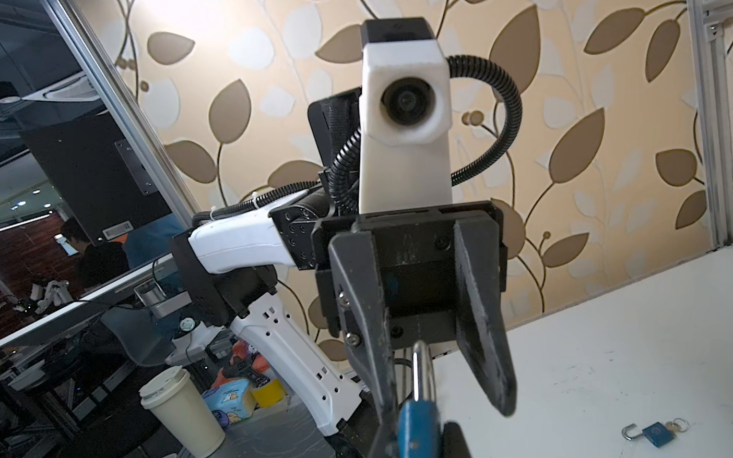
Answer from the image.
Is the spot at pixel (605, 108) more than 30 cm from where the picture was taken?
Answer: Yes.
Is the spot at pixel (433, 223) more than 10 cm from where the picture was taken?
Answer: Yes.
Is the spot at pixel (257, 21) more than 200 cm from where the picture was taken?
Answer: No.
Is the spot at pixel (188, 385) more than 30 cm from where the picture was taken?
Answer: Yes.
